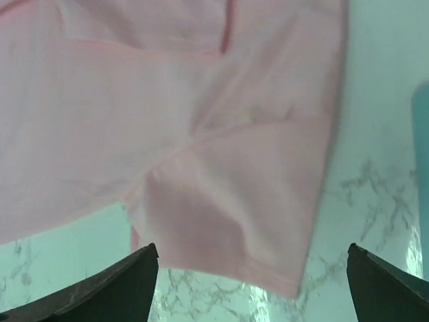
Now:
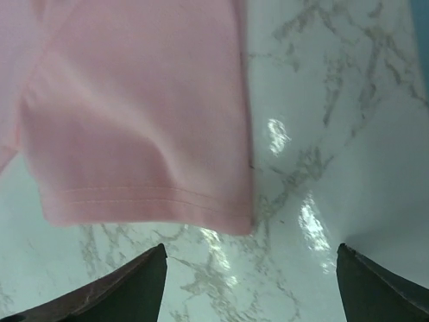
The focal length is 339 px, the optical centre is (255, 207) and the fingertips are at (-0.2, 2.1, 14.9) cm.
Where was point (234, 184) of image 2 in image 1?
[291, 263]
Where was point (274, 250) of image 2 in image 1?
[307, 313]
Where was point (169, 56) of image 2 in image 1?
[273, 177]
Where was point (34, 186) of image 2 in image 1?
[127, 229]
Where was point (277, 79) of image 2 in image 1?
[337, 208]
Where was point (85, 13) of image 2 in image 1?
[225, 137]
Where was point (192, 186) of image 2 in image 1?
[259, 257]
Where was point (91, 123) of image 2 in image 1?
[197, 201]
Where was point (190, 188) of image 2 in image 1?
[258, 259]
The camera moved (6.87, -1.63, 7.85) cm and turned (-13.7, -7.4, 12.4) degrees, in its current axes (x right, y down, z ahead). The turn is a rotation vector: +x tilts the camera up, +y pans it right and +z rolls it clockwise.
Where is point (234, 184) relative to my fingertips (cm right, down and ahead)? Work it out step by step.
Match in image 1: (291, 263)
Lens distortion: small
Without the rotation = (291, 263) rotated by (13.7, 7.4, -12.4) degrees = (338, 168)
Parallax in x = 338 - 234 = 104 px
Pixels from centre = 338 - 255 = 83 px
Depth = (focal length * move right - pixels from centre * move ahead) / parallax = (339 * 6.87 - 83 * 7.85) / 104 = (2328.93 - 651.55) / 104 = 1677.38 / 104 = 16.1 cm
Right of the camera = (x - centre x) * depth / focal length = (234 - 255) * 16.1 / 339 = -1.0 cm
Down from the camera = (y - centre y) * depth / focal length = (184 - 207) * 16.1 / 339 = -1.1 cm
Offset = (right, down, depth) - fingertips = (-1.0, -1.1, 16.1) - (-0.2, 2.1, 14.9) = (-0.8, -3.2, 1.2) cm
Would closing now pinch that exact spot? no
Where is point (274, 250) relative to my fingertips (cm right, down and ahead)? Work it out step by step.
Match in image 1: (307, 313)
Lens distortion: small
Without the rotation = (307, 313) rotated by (13.7, 7.4, -12.4) degrees = (363, 213)
Parallax in x = 363 - 274 = 89 px
Pixels from centre = 363 - 255 = 108 px
Depth = (focal length * move right - pixels from centre * move ahead) / parallax = (339 * 6.87 - 108 * 7.85) / 89 = (2328.93 - 847.8) / 89 = 1481.13 / 89 = 16.6 cm
Right of the camera = (x - centre x) * depth / focal length = (274 - 255) * 16.6 / 339 = 0.9 cm
Down from the camera = (y - centre y) * depth / focal length = (250 - 207) * 16.6 / 339 = 2.1 cm
Offset = (right, down, depth) - fingertips = (0.9, 2.1, 16.6) - (-0.2, 2.1, 14.9) = (1.1, 0.0, 1.7) cm
Would closing now pinch that exact spot? maybe
